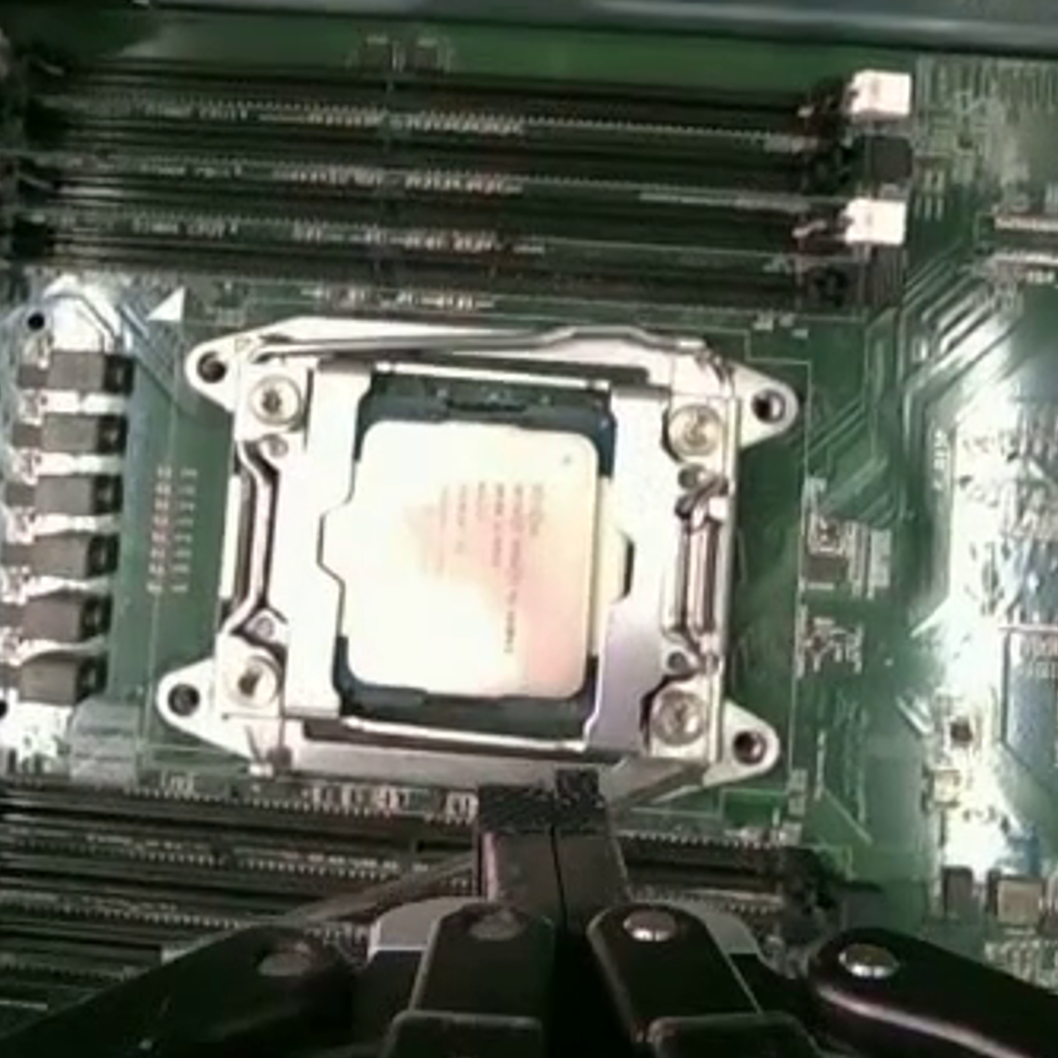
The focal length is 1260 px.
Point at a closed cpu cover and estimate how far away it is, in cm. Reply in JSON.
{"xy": [685, 593], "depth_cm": 20.3}
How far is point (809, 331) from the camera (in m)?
0.212
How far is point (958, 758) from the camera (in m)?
0.205
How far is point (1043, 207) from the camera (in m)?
0.212
